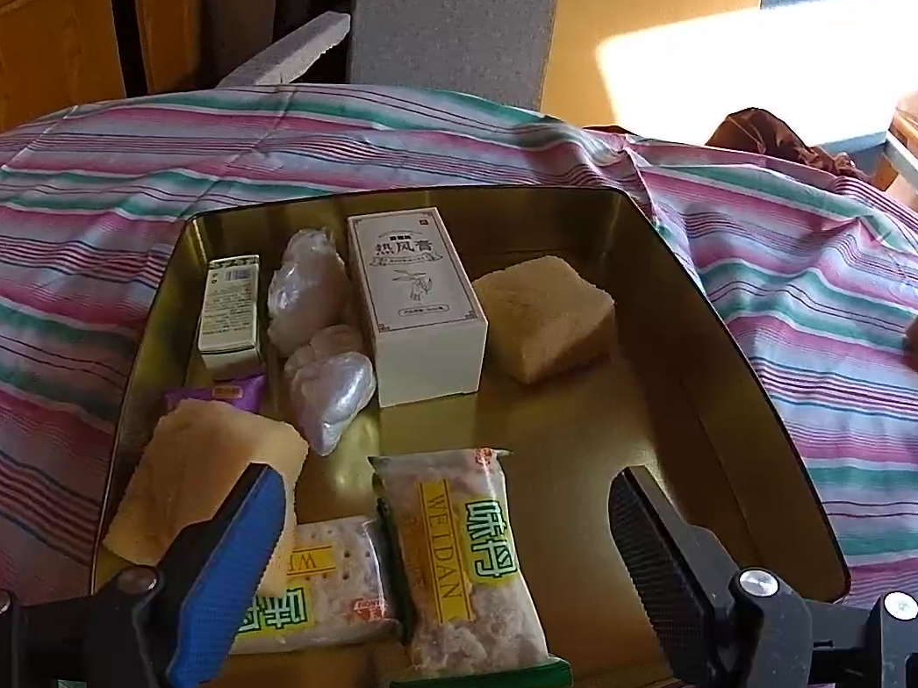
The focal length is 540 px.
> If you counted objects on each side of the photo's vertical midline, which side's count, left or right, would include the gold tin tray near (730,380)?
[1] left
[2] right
2
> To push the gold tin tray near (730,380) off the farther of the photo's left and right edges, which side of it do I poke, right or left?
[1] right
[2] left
1
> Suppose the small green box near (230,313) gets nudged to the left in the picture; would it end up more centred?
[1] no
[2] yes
1
